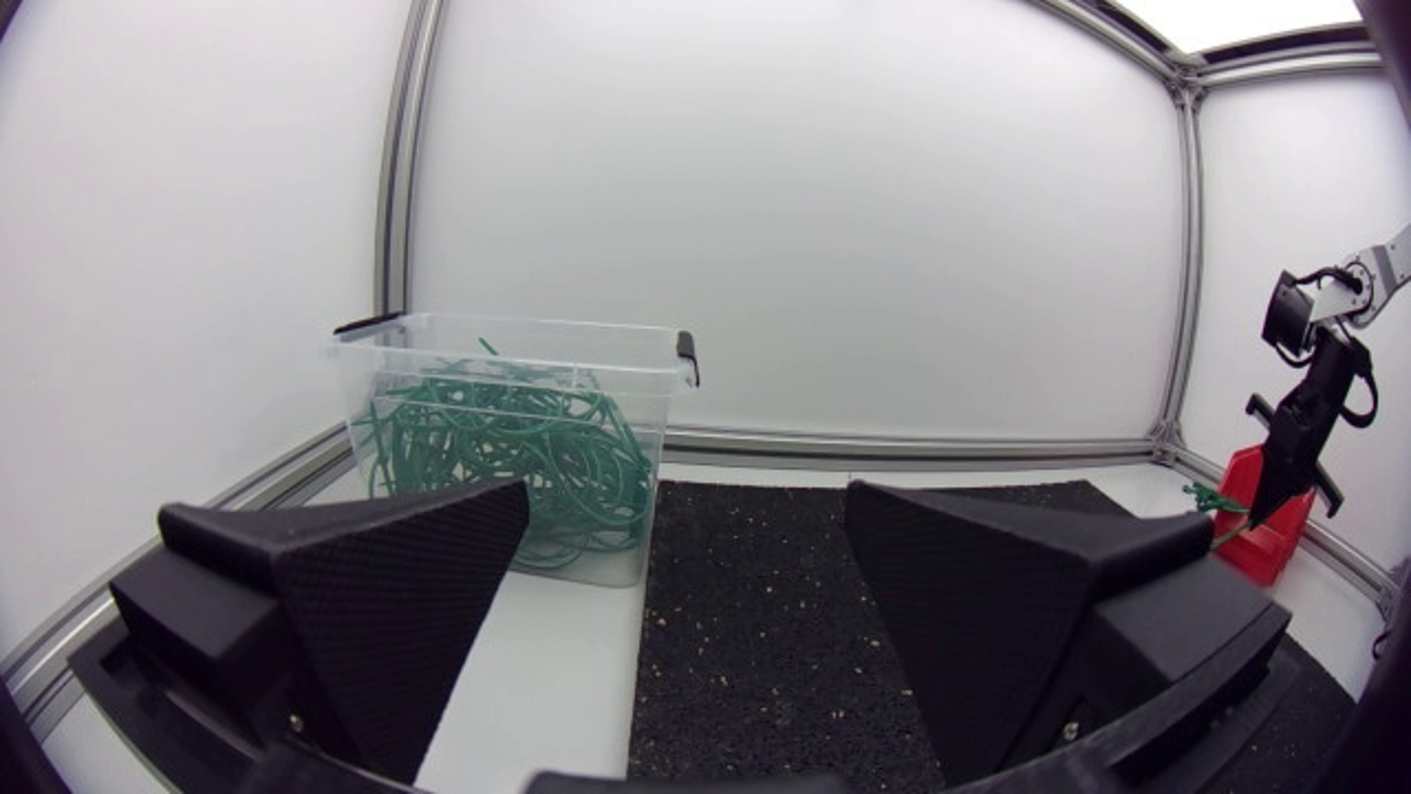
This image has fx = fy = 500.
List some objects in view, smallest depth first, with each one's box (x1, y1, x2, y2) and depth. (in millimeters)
- black speckled mat: [628, 481, 1351, 794], 275 mm
- clear plastic bin: [326, 313, 699, 587], 305 mm
- green cable: [353, 362, 653, 569], 322 mm

